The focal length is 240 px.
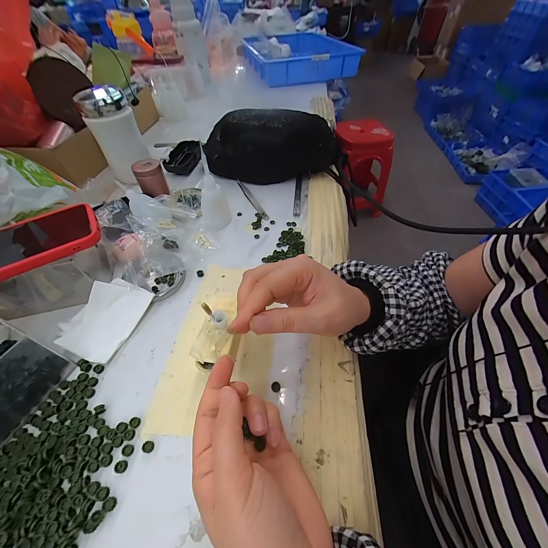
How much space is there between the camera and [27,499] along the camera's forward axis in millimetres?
184

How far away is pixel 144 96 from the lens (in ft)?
2.06

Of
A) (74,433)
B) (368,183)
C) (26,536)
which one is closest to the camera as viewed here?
(26,536)

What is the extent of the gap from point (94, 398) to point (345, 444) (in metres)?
0.24

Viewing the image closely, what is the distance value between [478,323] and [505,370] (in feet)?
0.16

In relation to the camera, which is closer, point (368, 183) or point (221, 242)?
point (221, 242)

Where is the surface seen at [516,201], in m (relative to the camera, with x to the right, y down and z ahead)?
(1.061, -0.319, 1.068)

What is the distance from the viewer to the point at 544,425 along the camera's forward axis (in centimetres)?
16.3

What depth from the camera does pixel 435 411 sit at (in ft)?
0.92

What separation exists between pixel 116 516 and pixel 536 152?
8.624ft

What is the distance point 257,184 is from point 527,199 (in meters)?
1.24

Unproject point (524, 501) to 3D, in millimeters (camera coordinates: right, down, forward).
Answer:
(161, 147, 157)

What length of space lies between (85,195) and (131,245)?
198 mm

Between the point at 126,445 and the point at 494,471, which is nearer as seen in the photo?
the point at 494,471

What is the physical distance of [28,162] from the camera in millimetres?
349

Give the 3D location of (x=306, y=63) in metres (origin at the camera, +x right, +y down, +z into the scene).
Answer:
(0.110, -0.709, 0.819)

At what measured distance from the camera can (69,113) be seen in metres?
0.50

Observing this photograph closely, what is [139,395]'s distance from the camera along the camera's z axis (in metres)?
0.24

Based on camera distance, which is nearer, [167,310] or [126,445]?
[126,445]

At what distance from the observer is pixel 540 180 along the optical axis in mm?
1416

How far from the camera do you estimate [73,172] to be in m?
0.45

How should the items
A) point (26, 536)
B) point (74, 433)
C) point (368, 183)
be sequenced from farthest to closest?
point (368, 183), point (74, 433), point (26, 536)

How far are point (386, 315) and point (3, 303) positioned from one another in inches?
16.37
